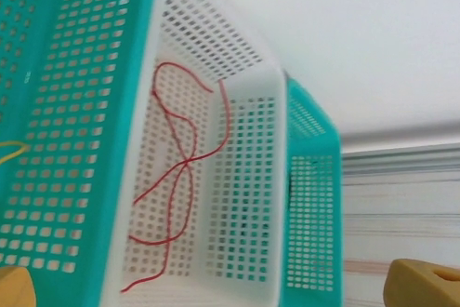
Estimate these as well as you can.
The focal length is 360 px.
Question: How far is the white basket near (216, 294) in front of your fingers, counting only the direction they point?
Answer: 24.4 centimetres forward.

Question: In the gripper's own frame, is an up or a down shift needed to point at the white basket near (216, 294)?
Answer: Shift down.

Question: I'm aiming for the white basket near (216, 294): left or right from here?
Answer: Right, I think.

